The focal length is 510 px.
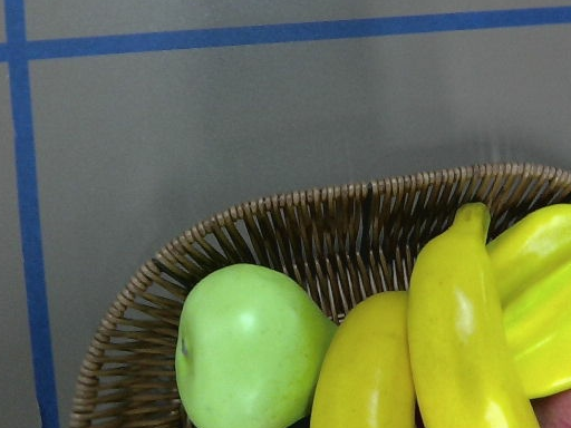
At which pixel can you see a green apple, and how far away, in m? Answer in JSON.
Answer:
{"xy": [247, 353], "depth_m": 0.197}

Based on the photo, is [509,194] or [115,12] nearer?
[509,194]

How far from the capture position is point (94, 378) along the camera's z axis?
22.8 cm

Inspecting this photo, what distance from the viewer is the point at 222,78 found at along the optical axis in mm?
273

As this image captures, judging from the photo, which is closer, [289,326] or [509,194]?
[289,326]

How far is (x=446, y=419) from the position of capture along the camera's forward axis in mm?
168

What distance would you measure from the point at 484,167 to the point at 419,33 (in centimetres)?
9.3

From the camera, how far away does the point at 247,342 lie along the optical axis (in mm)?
197

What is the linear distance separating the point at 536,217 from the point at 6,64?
26.5 cm

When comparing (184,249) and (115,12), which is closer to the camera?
(184,249)

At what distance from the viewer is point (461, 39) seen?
0.910ft

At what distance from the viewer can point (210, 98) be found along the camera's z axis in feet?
0.895

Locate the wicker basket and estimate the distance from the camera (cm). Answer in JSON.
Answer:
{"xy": [290, 219], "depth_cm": 23.9}

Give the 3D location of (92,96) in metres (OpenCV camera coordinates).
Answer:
(-0.100, -0.061, 0.271)

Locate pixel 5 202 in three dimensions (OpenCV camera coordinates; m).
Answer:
(-0.142, -0.006, 0.269)

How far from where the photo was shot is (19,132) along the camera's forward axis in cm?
27.0

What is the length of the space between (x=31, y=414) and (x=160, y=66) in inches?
7.47

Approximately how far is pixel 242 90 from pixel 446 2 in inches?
4.79

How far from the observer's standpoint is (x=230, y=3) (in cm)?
27.4
